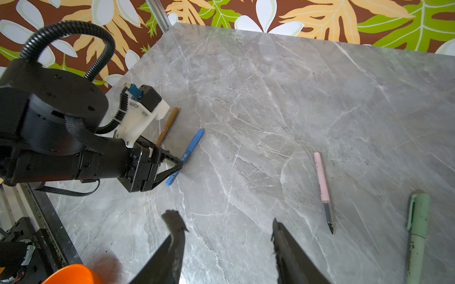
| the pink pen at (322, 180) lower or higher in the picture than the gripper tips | Higher. |
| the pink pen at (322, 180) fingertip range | 23.7 centimetres. |
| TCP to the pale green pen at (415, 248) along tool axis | 6.1 centimetres. |
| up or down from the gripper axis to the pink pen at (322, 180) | Down. |
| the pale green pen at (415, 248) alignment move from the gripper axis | 24.5 centimetres to the right and 12.0 centimetres down. |
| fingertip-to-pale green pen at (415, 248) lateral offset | 24.5 centimetres to the right. |
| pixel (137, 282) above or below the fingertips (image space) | Below. |
